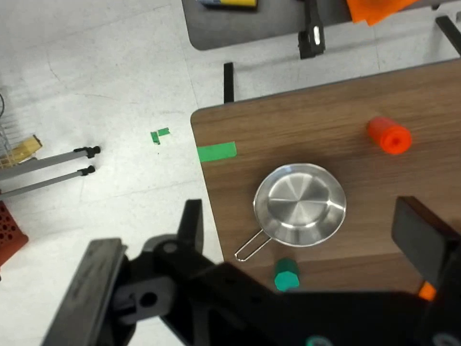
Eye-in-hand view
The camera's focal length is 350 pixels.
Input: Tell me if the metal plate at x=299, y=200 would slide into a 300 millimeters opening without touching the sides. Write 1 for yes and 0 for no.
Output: 1
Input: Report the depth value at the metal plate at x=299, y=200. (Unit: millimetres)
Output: Roughly 559 millimeters.
